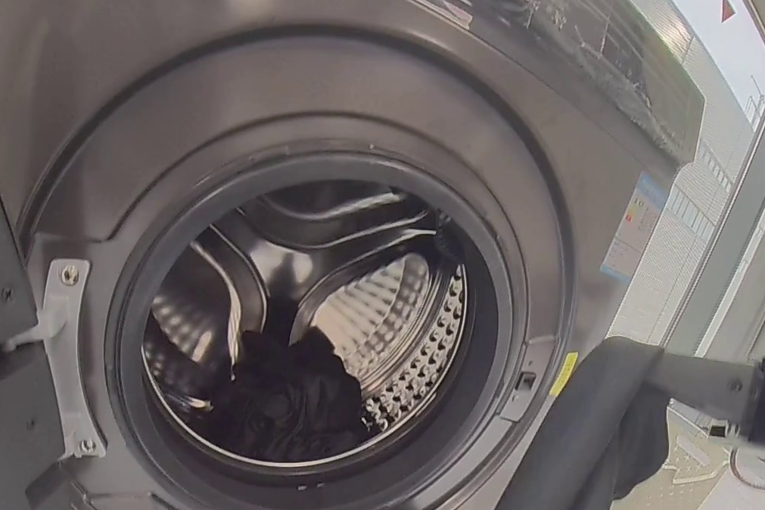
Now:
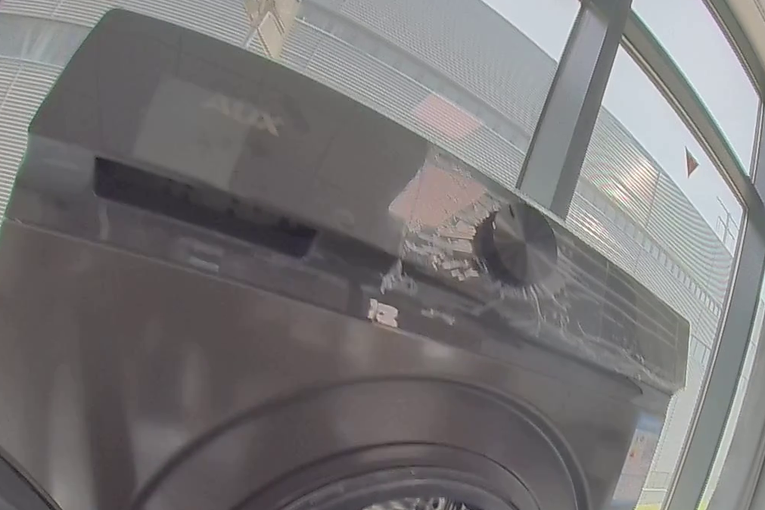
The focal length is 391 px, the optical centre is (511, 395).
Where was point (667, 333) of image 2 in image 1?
[679, 93]
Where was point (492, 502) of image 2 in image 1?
[464, 212]
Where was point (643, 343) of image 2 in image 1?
[651, 87]
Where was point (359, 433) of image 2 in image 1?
[315, 94]
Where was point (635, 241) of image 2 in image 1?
hidden
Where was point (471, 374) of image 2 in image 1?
[449, 47]
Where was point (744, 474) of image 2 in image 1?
[736, 343]
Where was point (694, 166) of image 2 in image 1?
[729, 13]
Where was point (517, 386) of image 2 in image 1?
[502, 78]
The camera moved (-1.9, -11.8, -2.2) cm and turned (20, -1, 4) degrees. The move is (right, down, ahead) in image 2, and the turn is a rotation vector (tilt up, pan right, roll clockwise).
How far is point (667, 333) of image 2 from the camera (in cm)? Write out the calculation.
Same point in image 1: (679, 93)
Lens distortion: too large to triangulate
Depth ≈ 42.2 cm
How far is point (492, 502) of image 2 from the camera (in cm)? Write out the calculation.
Same point in image 1: (464, 212)
Lens distortion: too large to triangulate
Depth ≈ 31.8 cm
